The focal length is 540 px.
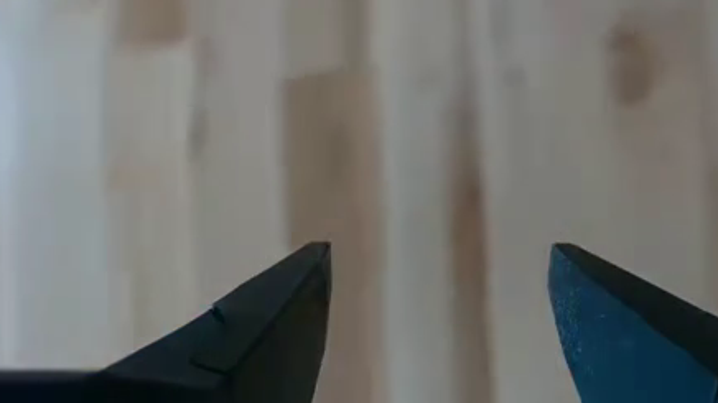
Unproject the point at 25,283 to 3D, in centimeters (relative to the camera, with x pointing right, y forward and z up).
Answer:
(-15.3, 25.8, -3.8)

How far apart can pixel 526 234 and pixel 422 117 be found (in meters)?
0.064

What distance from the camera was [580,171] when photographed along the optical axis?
0.685 ft

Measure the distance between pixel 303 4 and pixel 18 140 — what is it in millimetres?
149

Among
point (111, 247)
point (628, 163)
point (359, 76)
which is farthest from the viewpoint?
point (111, 247)

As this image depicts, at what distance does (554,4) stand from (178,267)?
0.196m

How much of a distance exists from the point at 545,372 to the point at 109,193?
0.205m

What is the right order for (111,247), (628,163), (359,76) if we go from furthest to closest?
1. (111,247)
2. (359,76)
3. (628,163)

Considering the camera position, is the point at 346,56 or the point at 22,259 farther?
the point at 22,259

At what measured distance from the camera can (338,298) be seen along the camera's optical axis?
0.752 feet

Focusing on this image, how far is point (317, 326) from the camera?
0.315 feet

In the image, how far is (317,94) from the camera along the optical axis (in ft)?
0.755

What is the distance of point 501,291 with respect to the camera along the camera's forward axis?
0.216m

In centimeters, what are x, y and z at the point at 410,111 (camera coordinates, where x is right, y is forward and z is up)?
(2.2, 22.2, 3.8)

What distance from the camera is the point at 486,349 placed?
0.217 meters

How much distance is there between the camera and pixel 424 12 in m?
0.220

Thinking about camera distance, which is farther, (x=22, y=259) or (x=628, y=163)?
(x=22, y=259)

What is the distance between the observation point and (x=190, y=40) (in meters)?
0.241

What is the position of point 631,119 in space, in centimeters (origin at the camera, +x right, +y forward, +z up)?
(10.9, 20.4, 3.3)

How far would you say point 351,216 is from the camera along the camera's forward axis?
0.747ft

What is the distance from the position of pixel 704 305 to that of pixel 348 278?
14.2cm

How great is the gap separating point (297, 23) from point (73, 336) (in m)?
0.174

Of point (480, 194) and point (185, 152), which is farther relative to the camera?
point (185, 152)
